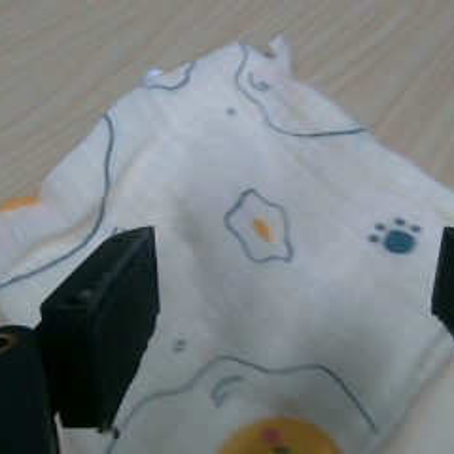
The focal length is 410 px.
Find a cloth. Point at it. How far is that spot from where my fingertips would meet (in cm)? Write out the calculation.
Where the fingertips would meet: at (296, 254), depth: about 11.4 cm
Cloth: at (301, 345), depth: about 14.2 cm
Forward = object depth - fingertip depth = 14.2 - 11.4 = 2.8 cm
Right of the fingertips: about 0.4 cm
Down from the fingertips: about 3.3 cm
Distance = sqrt(forward^2 + right^2 + down^2) = sqrt(2.8^2 + 0.4^2 + 3.3^2) = 4.3 cm
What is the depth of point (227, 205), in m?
0.171
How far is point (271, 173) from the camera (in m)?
0.178
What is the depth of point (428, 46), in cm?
22.9
